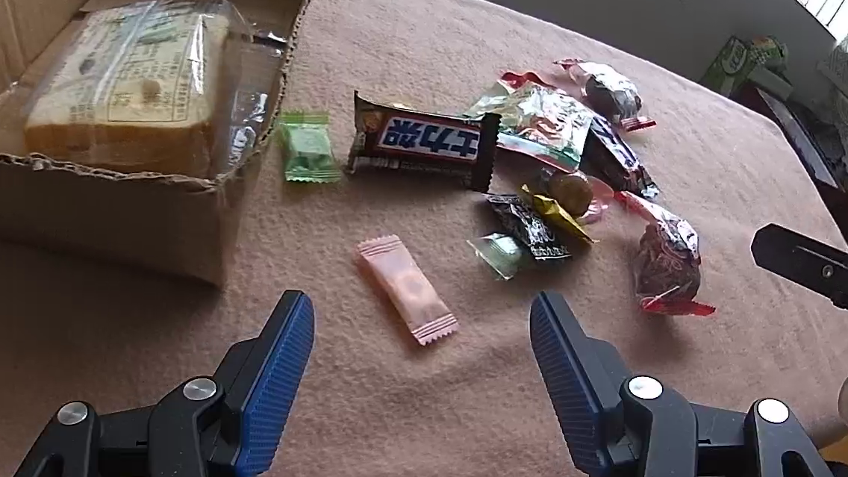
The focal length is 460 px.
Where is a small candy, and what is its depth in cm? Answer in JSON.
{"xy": [407, 292], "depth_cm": 17.4}
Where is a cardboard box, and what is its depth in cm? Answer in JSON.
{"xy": [80, 207], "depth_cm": 10.7}
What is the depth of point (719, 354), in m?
0.206
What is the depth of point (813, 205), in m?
0.398
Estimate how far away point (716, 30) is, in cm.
87.4
